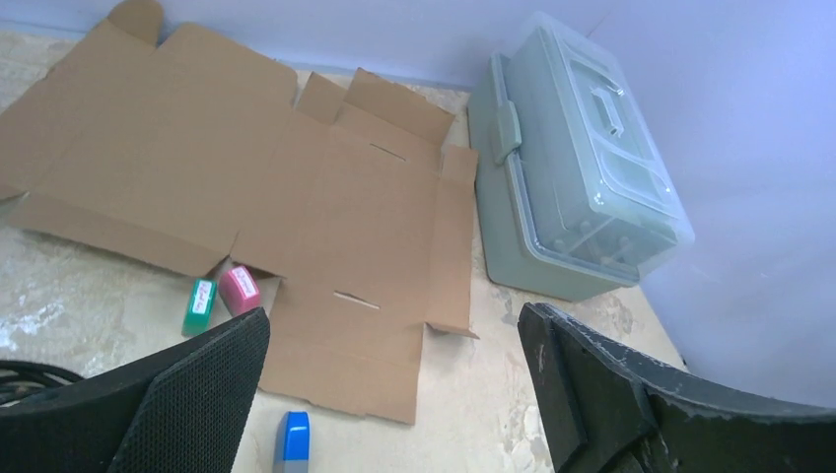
Where should a robot be, right or left of the box seen at (x=585, y=221), to push it away from the side edge of the picture it's nearest? right
If the cardboard seen at (x=170, y=162) were dragged vertically to the bottom of the photo, would the bottom-left quarter contain it? yes
If the photo were flipped vertically, which side would the box seen at (x=585, y=221) be on, left or right? right
